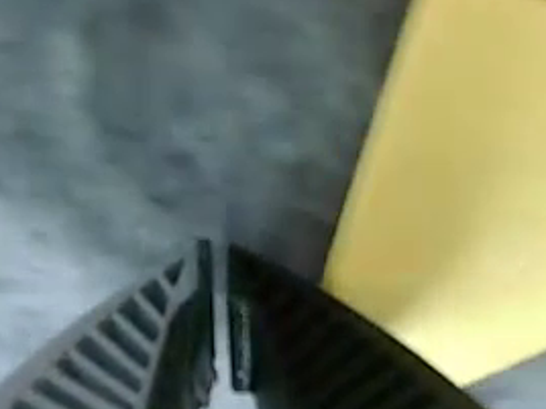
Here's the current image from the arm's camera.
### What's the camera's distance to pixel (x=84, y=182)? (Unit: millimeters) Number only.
127

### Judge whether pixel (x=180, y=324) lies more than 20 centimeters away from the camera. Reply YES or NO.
NO

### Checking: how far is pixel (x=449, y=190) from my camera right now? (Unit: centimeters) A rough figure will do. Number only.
12

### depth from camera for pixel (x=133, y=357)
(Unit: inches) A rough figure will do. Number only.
4

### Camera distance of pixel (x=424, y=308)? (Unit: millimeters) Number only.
128

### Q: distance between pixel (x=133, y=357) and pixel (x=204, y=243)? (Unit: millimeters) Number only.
26

